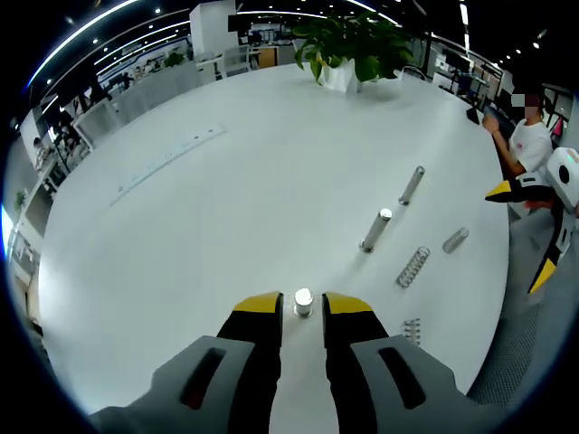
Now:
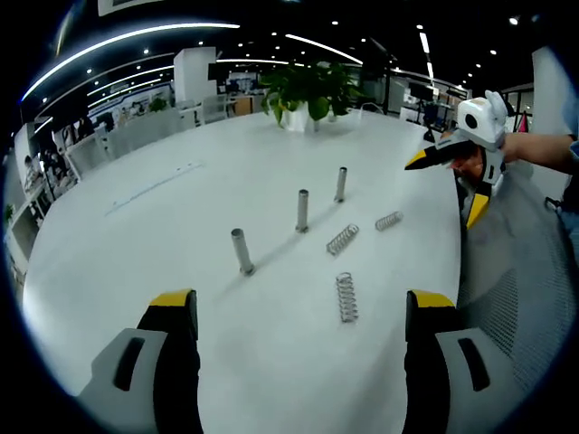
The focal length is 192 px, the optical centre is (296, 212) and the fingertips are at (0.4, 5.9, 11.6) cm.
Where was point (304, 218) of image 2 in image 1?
[373, 239]
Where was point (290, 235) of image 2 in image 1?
[354, 256]
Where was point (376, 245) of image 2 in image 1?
[444, 272]
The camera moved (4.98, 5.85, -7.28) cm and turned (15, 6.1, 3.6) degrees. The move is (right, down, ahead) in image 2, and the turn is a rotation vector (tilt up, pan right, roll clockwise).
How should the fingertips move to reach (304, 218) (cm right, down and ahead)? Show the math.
Match in image 1: (373, 239)
Lens distortion: small
With the camera's turn undone = (373, 239) rotated by (-15, -6.1, -3.6) degrees = (358, 287)
Shift in y = 287 - 218 = 69 px
Pixels from centre = 287 - 212 = 75 px
Depth = (focal length × move down - pixels from centre × move ahead) / shift = (192 × 5.85 - 75 × (-7.28)) / 69 = (1123.2 - (-546)) / 69 = 1669.2 / 69 = 24.2 cm
Right of the camera = (x - centre x) × depth / focal length = (304 - 296) × 24.2 / 192 = 1.0 cm
Down from the camera = (y - centre y) × depth / focal length = (218 - 212) × 24.2 / 192 = 0.8 cm
Offset = (right, down, depth) - fingertips = (1.0, 0.8, 24.2) - (0.4, 5.9, 11.6) = (0.6, -5.1, 12.6) cm
Between the fingers? no
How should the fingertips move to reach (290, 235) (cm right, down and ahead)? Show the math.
Match in image 1: (354, 256)
Lens distortion: small
With the camera's turn undone = (354, 256) rotated by (-15, -6.1, -3.6) degrees = (341, 308)
Shift in y = 308 - 235 = 73 px
Pixels from centre = 308 - 212 = 96 px
Depth = (focal length × move down - pixels from centre × move ahead) / shift = (192 × 5.85 - 96 × (-7.28)) / 73 = (1123.2 - (-698.88)) / 73 = 1822.08 / 73 = 25.0 cm
Right of the camera = (x - centre x) × depth / focal length = (290 - 296) × 25.0 / 192 = -0.8 cm
Down from the camera = (y - centre y) × depth / focal length = (235 - 212) × 25.0 / 192 = 3.0 cm
Offset = (right, down, depth) - fingertips = (-0.8, 3.0, 25.0) - (0.4, 5.9, 11.6) = (-1.2, -2.9, 13.4) cm
Between the fingers? no
